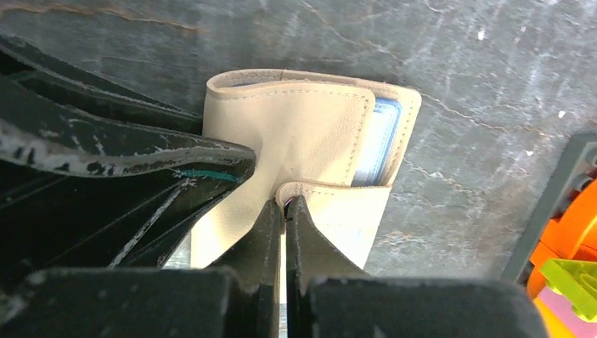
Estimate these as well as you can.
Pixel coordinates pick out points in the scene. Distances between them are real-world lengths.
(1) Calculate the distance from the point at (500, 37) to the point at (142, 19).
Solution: 0.14 m
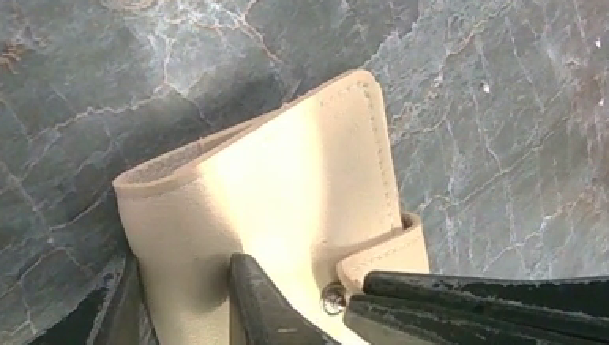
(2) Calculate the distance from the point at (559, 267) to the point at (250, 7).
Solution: 0.18 m
